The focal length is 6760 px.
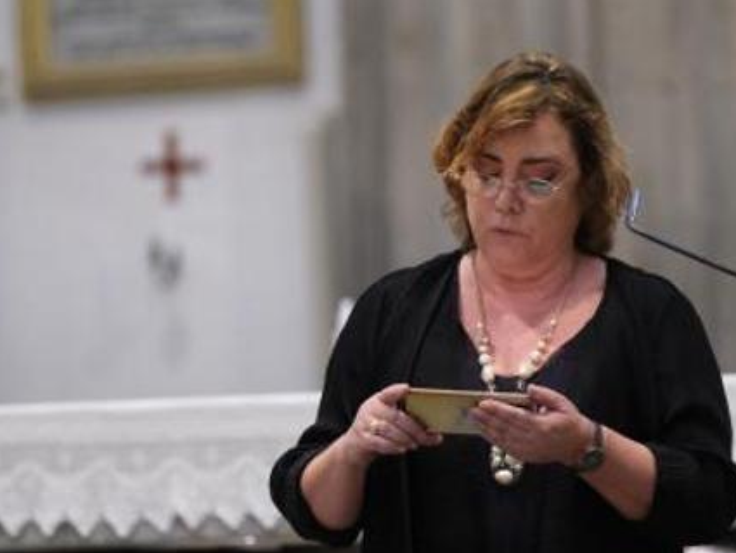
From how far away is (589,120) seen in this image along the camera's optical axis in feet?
29.7

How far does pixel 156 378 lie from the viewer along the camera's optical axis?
68.4ft

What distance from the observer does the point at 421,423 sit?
8.47 meters

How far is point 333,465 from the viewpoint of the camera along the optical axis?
872 centimetres

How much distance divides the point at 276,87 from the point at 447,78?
0.76 m

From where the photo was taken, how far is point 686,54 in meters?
20.0

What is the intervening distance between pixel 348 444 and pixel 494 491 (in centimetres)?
35

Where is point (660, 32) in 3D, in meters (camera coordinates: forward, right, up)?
(20.05, 0.87, 0.72)

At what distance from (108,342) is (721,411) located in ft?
39.7

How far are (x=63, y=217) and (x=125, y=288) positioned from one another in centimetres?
32

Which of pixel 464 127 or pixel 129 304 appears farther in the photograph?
pixel 129 304

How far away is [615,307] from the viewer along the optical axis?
9.01 meters

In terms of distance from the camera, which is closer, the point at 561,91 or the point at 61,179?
the point at 561,91

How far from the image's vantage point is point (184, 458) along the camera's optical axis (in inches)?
530

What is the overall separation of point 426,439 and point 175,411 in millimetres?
5002

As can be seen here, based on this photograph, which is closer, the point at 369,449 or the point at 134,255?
the point at 369,449

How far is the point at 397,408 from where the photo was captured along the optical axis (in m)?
8.45

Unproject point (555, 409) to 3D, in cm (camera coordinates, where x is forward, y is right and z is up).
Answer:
(833, 23, -16)

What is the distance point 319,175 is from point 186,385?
0.76m

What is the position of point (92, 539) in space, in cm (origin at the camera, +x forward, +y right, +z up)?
(1357, -55, -53)

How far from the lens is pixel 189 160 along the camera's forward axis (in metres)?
20.9
